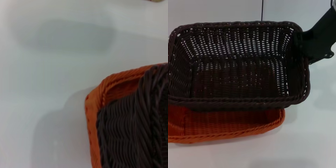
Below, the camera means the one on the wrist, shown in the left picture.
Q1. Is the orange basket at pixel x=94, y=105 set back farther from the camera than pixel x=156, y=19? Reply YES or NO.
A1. NO.

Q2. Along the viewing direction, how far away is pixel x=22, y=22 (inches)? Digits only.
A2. 12

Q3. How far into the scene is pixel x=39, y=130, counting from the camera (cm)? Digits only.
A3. 33

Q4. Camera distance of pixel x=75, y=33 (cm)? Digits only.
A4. 35

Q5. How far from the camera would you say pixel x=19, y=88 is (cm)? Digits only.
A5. 32

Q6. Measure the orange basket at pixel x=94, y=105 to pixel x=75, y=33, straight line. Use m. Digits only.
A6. 0.14

